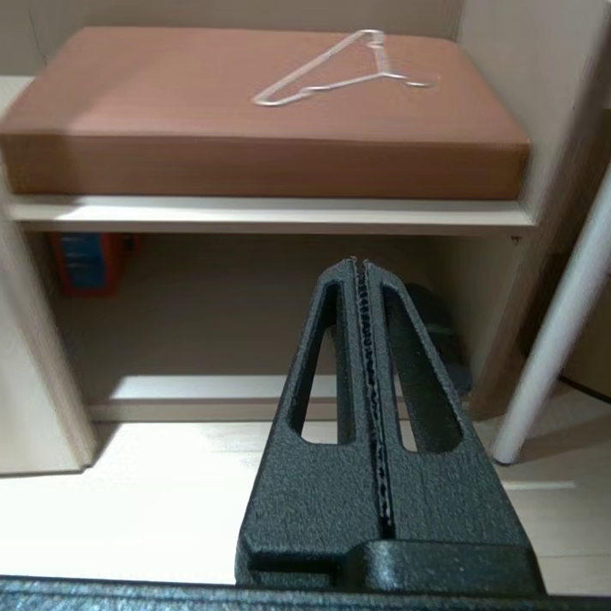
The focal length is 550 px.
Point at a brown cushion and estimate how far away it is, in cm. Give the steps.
Location: (133, 122)
Opposite edges: (9, 109), (510, 115)
Apparent size = √((510 − 9)² + (115 − 109)²) = 501 px
Actual size ≈ 67.9 cm
Distance = focal length × actual size / apparent size = 550 × 67.9 / 501 = 74.5 cm
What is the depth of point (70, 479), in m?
0.898
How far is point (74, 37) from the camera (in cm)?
93.3
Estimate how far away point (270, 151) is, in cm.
71.1
